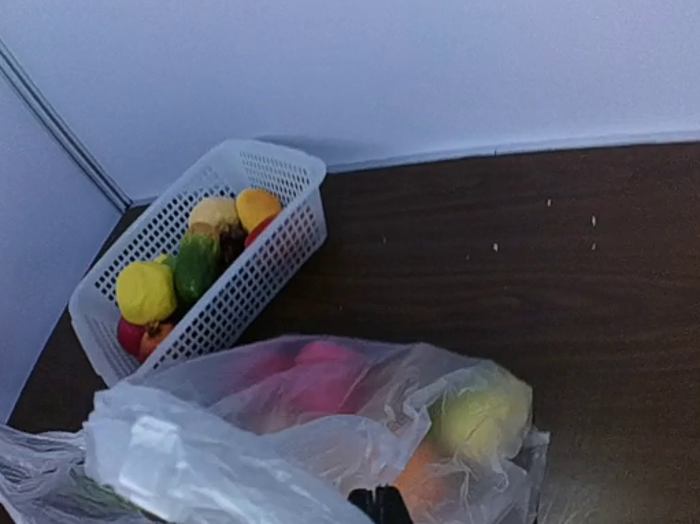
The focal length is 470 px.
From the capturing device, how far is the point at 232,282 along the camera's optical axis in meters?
0.470

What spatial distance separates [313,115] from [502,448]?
0.518m

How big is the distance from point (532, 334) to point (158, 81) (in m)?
0.656

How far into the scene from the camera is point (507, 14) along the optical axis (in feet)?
1.486

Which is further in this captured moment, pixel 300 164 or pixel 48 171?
pixel 48 171

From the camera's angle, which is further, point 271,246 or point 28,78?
point 28,78

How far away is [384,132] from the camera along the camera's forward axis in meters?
0.639

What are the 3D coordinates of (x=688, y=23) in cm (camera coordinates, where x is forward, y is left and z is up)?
(37.5, -37.6, 26.9)

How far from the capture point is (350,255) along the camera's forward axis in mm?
563

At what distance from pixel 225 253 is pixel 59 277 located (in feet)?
1.748

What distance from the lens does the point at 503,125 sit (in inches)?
22.59

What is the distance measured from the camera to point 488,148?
0.592m

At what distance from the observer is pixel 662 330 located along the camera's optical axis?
347 mm

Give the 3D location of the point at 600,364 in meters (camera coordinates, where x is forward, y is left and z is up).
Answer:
(0.357, -0.217, -0.090)

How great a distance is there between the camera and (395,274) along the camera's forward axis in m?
0.515

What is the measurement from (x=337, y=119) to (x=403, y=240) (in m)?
0.220

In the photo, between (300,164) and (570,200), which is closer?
(570,200)

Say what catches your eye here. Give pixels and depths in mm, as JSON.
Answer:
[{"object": "white basket", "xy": [250, 283], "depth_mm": 506}]
